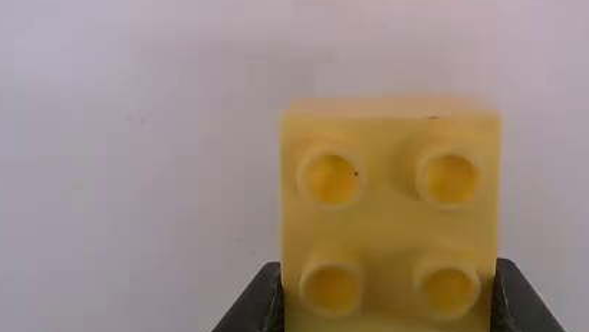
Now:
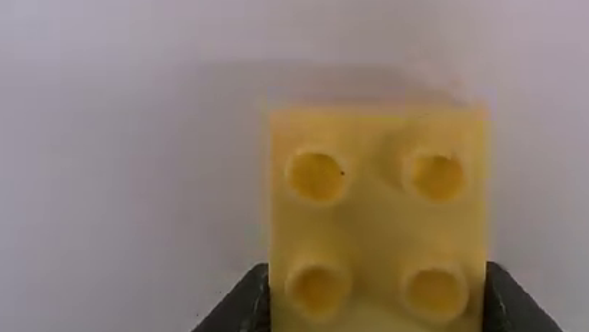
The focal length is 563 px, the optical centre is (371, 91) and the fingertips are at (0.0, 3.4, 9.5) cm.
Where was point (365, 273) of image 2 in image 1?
[378, 272]
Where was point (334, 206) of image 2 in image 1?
[347, 207]
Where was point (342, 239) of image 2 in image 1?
[356, 238]
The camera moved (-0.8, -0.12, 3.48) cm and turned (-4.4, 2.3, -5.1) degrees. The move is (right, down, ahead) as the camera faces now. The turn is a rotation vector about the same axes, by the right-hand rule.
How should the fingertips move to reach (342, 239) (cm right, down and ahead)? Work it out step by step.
Match in image 1: (356, 238)
Lens distortion: small
Corrected for the turn = (356, 238) rotated by (4.4, -2.3, 5.1) degrees = (323, 190)
Shift in y = 190 - 239 = -49 px
Pixels from centre = 190 - 91 = 99 px
Depth = (focal length · move down - pixels from centre · move ahead) / shift = (563 · (-0.12) - 99 · 3.48) / (-49) = (-67.56 - 344.52) / (-49) = -412.08 / (-49) = 8.4 cm
Right of the camera = (x - centre x) · depth / focal length = (342 - 371) · 8.4 / 563 = -0.4 cm
Down from the camera = (y - centre y) · depth / focal length = (239 - 91) · 8.4 / 563 = 2.2 cm
Offset = (right, down, depth) - fingertips = (-0.4, 2.2, 8.4) - (0.0, 3.4, 9.5) = (-0.4, -1.2, -1.1) cm
Between the fingers? maybe
